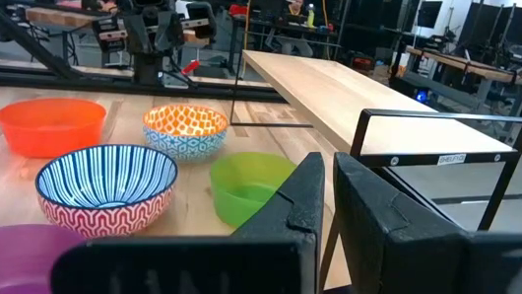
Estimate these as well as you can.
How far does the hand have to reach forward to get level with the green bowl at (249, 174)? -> About 27.3 cm
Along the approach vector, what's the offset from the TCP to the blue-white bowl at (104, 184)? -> About 19.1 cm
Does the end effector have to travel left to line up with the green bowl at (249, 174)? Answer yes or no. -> Yes
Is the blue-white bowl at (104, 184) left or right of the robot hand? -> Left
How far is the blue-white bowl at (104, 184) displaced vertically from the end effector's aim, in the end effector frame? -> Down by 12.9 cm
